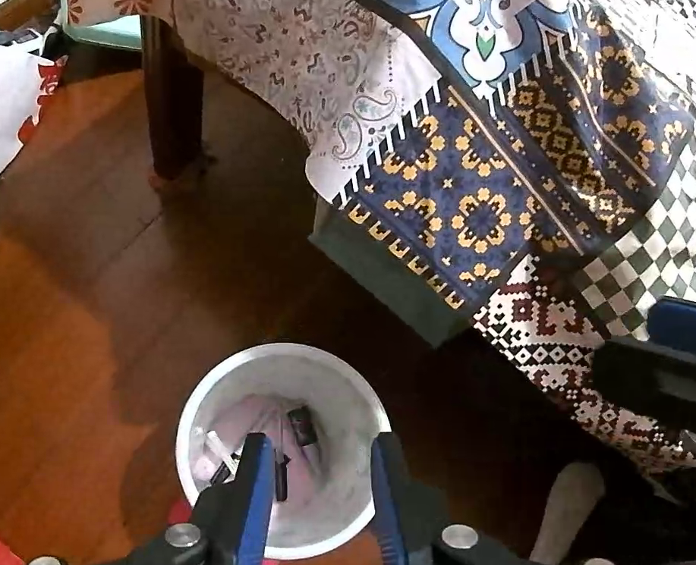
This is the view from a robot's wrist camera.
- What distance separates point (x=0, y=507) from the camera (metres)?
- 0.409 metres or so.
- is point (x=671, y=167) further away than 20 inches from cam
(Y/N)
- N
